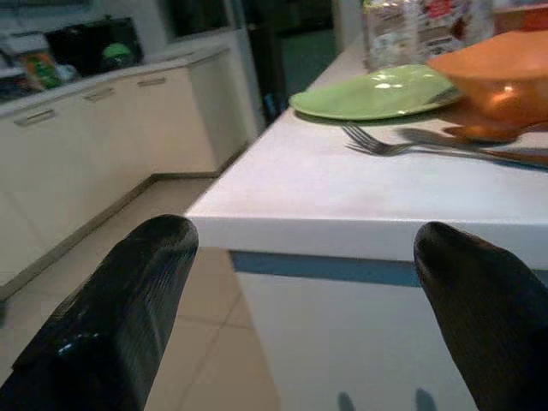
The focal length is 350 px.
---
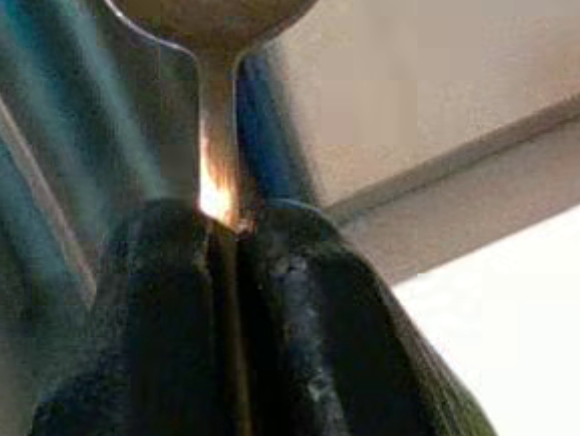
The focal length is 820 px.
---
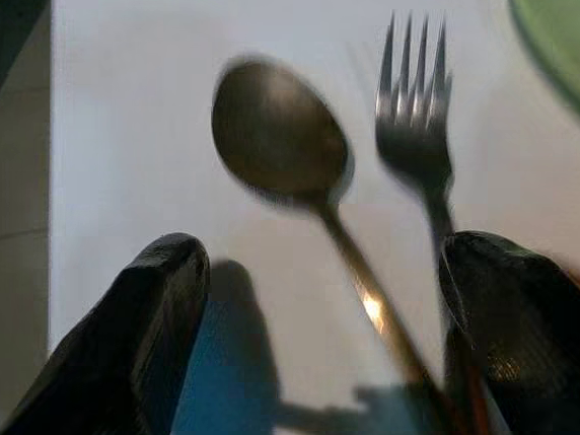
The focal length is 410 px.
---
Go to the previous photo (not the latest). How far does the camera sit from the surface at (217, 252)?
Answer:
I'd say 92 mm.
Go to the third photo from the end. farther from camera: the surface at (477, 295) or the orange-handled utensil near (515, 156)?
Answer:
Looks like the orange-handled utensil near (515, 156).
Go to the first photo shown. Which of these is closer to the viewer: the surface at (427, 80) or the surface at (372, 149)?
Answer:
It's the surface at (372, 149).
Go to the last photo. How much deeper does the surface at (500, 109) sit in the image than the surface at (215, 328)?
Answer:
Roughly 34 mm farther from the camera.
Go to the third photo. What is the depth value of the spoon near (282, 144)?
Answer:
I'd say 127 mm.
